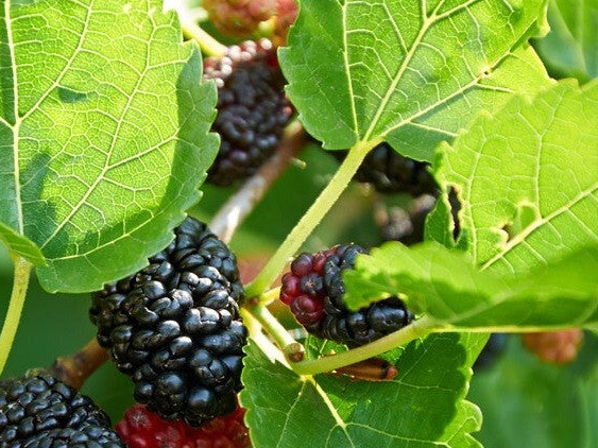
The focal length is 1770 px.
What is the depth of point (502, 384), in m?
0.300
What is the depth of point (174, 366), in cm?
20.9
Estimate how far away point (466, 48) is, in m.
0.212
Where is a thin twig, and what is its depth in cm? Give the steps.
Location: (258, 184)
Edge pixels: (217, 234), (303, 126)
Span in pixels = √((303 - 217)² + (234 - 126)²) = 138 px
Physical span ≈ 2.0 cm
Depth = focal length × physical span / span in pixels = 1770 × 2.0 / 138 = 25.7 cm
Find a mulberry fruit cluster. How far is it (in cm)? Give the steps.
Location: (177, 327)
Edge pixels: (177, 227), (180, 420)
Span in pixels = √((180 - 177)² + (420 - 227)²) = 193 px
Physical span ≈ 2.3 cm
Depth = focal length × physical span / span in pixels = 1770 × 2.3 / 193 = 21.1 cm
